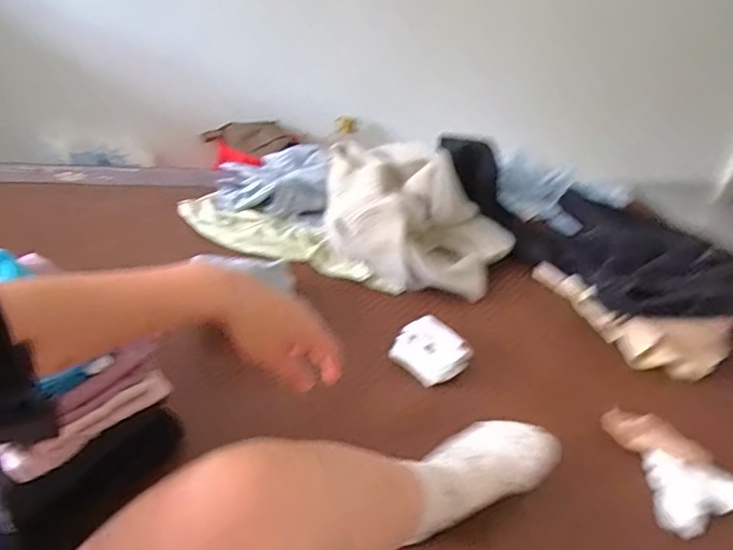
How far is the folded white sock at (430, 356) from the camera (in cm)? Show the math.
Opposite edges: (402, 327), (460, 374)
Physical size ≈ 10.7 cm
Apparent size = sqrt((460 - 402)^2 + (374 - 327)^2) = 75 px
Focal length ≈ 560 px
Depth = focal length * physical size / apparent size = 560 * 10.7 / 75 = 79.9 cm
